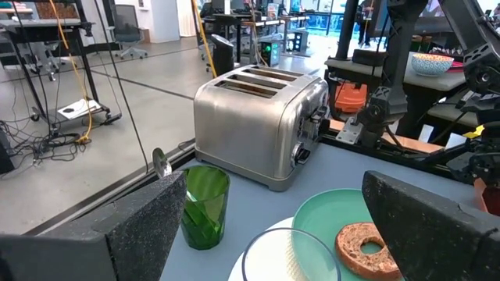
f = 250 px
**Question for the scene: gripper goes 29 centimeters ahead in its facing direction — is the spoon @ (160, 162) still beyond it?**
no

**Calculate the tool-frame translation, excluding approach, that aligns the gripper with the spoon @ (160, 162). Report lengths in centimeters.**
14.2 centimeters left and 9.5 centimeters down

